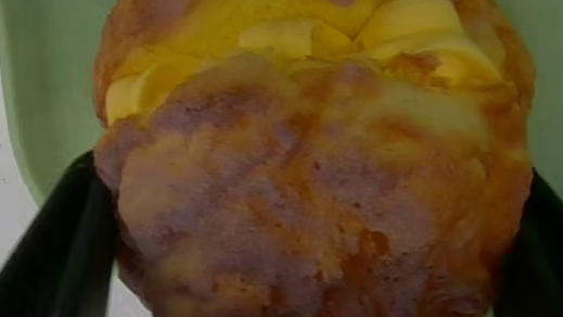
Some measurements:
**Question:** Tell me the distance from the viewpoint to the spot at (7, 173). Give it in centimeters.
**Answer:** I'd estimate 17.6 cm.

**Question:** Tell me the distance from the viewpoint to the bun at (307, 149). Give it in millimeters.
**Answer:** Maybe 92 mm.

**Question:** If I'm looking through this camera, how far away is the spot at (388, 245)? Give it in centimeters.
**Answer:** It's roughly 9.1 cm from the lens.

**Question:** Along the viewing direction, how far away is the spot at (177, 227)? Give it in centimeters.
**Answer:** About 9.5 cm.

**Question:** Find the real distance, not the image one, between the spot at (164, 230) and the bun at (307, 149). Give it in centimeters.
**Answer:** 2.3 cm

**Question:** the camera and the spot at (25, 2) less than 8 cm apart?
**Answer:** No

